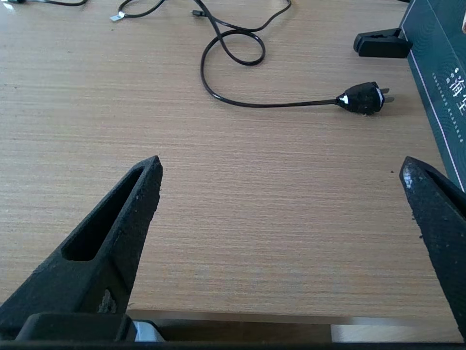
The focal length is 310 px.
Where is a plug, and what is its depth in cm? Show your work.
Pixel: (362, 100)
Opposite edges: (356, 85), (371, 114)
Size in pixels = sqrt((371 - 356)^2 + (114 - 85)^2) = 33 px
Real size ≈ 3.6 cm
Distance = focal length * real size / size in pixels = 310 * 3.6 / 33 = 33.8 cm
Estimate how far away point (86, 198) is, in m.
0.284
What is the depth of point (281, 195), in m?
0.298
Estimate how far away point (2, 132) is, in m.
0.315
